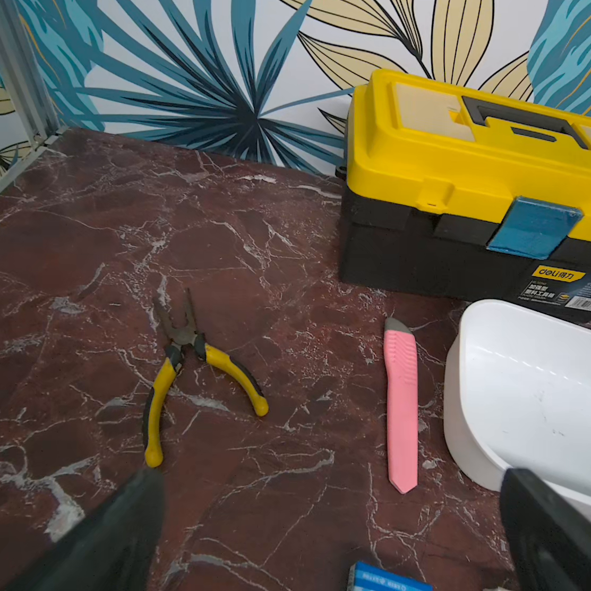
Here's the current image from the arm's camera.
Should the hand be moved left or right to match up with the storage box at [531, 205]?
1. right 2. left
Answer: 1. right
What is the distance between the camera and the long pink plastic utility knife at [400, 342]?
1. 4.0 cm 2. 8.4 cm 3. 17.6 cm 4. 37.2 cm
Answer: 4. 37.2 cm
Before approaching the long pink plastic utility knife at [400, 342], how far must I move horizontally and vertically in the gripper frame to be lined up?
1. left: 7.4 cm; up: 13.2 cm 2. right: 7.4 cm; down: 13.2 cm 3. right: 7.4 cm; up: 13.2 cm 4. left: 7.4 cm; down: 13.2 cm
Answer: 2. right: 7.4 cm; down: 13.2 cm
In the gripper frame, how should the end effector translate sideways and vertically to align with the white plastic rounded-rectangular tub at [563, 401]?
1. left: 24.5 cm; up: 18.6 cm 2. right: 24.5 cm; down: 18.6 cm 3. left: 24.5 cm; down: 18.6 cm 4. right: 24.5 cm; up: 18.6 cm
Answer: 2. right: 24.5 cm; down: 18.6 cm
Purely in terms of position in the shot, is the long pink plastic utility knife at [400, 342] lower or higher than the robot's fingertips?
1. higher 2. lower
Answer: 1. higher
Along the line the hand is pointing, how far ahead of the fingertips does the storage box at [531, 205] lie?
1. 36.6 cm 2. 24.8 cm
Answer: 2. 24.8 cm
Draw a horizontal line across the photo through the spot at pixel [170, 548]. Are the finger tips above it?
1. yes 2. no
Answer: 1. yes
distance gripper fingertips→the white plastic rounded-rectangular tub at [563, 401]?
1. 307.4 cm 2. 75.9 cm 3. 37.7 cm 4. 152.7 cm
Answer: 3. 37.7 cm
